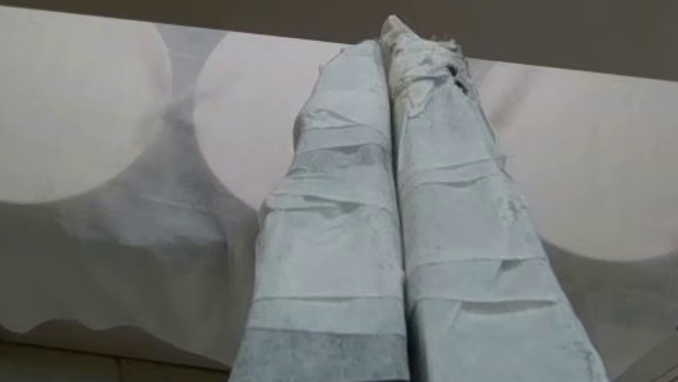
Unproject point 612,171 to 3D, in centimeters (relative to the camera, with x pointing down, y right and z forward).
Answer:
(-1.9, 25.0, 75.4)

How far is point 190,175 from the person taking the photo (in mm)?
755

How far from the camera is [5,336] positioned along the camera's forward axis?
1.074 metres

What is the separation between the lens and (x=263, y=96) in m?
0.780

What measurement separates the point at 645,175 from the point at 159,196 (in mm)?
445

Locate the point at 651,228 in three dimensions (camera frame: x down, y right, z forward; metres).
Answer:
(0.032, 0.274, 0.728)

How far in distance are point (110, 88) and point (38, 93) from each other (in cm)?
6.7

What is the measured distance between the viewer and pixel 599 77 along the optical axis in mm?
791

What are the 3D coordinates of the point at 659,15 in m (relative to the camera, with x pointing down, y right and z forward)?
(-0.080, 0.146, 0.367)

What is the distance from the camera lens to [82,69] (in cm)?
78.8

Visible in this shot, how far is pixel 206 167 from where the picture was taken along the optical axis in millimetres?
751

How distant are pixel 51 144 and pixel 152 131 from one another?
0.303 feet

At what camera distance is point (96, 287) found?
32.15 inches

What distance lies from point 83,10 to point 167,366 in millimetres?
806

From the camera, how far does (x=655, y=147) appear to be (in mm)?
762

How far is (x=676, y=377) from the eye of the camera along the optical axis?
2.945 ft
